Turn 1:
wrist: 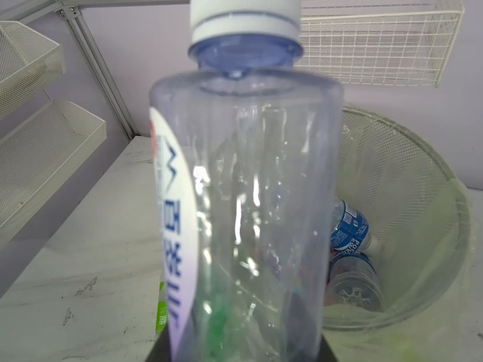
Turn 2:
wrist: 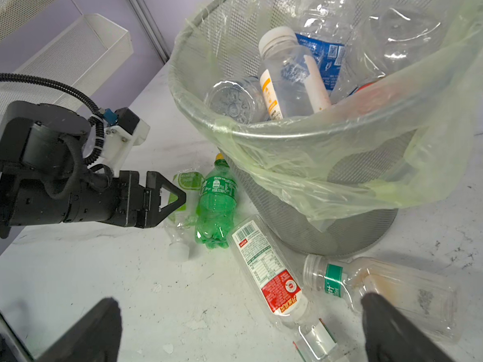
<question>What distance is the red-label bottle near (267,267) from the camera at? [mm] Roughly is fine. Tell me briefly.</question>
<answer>Depth: 357 mm.</answer>
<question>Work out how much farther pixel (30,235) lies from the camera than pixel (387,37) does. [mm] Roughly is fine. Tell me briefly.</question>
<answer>354 mm more distance.</answer>
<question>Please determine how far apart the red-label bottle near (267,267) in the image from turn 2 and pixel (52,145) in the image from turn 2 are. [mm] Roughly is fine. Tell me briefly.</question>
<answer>Straight line: 269 mm.</answer>
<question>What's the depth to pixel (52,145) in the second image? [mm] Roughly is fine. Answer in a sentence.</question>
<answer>It's about 247 mm away.</answer>
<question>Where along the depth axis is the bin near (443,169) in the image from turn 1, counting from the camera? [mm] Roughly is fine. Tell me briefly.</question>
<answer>Depth: 281 mm.</answer>
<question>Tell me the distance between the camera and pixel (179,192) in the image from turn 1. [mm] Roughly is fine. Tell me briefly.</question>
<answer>Depth: 61 mm.</answer>
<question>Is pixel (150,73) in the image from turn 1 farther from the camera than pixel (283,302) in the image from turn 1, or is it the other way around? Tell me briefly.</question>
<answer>Pixel (150,73) in the image from turn 1.</answer>
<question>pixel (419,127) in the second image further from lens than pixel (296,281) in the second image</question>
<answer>no</answer>
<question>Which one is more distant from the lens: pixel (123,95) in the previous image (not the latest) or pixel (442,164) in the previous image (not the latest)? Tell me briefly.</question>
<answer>Looks like pixel (123,95) in the previous image (not the latest).</answer>
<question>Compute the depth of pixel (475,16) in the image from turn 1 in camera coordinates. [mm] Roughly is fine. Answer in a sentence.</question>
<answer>The depth is 384 mm.</answer>
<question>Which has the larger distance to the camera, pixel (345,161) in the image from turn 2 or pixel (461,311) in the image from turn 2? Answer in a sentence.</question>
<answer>That would be pixel (461,311) in the image from turn 2.</answer>
